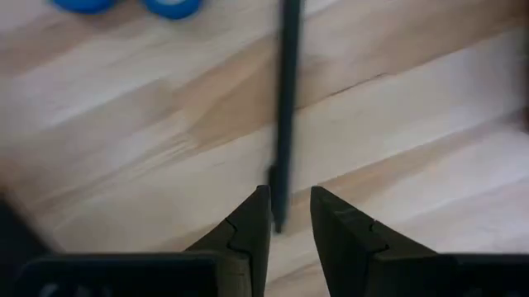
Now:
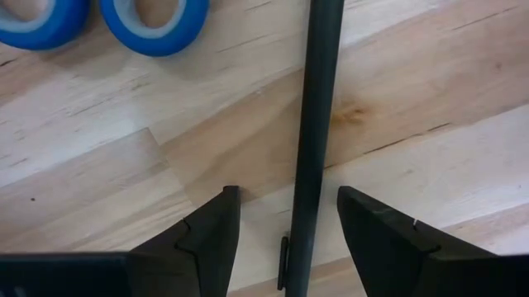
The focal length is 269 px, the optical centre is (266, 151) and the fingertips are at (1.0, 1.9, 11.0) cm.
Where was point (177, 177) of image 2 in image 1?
[184, 118]
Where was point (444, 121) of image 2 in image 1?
[380, 71]
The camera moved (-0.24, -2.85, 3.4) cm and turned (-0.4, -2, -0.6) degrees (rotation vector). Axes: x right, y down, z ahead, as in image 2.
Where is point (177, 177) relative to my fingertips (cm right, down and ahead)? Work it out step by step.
Match in image 1: (184, 118)
Lens distortion: small
Without the rotation = (184, 118) rotated by (0.4, 2, 0.6) degrees = (194, 116)
Disparity in y = 116 - 177 = -61 px
Pixels from centre = 116 - 151 = -35 px
Depth = (focal length * move down - pixels from centre * move ahead) / disparity = (269 * (-2.85) - (-35) * 3.4) / (-61) = (-766.65 - (-119)) / (-61) = -647.65 / (-61) = 10.6 cm
Right of the camera = (x - centre x) * depth / focal length = (177 - 266) * 10.6 / 269 = -3.5 cm
Down from the camera = (y - centre y) * depth / focal length = (177 - 151) * 10.6 / 269 = 1.0 cm
Offset = (right, down, depth) - fingertips = (-3.5, 1.0, 10.6) - (1.0, 1.9, 11.0) = (-4.5, -0.9, -0.4) cm
If I closed now, would that point be between the fingertips? maybe
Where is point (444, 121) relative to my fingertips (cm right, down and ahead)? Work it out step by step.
Match in image 1: (380, 71)
Lens distortion: small
Without the rotation = (380, 71) rotated by (0.4, 2, 0.6) degrees = (392, 69)
Disparity in x = 392 - 444 = -52 px
Pixels from centre = 392 - 266 = 126 px
Depth = (focal length * move right - pixels from centre * move ahead) / disparity = (269 * (-0.24) - 126 * 3.4) / (-52) = (-64.56 - 428.4) / (-52) = -492.96 / (-52) = 9.5 cm
Right of the camera = (x - centre x) * depth / focal length = (444 - 266) * 9.5 / 269 = 6.3 cm
Down from the camera = (y - centre y) * depth / focal length = (121 - 151) * 9.5 / 269 = -1.1 cm
Offset = (right, down, depth) - fingertips = (6.3, -1.1, 9.5) - (1.0, 1.9, 11.0) = (5.3, -3.0, -1.5) cm
If I closed now, would that point be between the fingertips? no
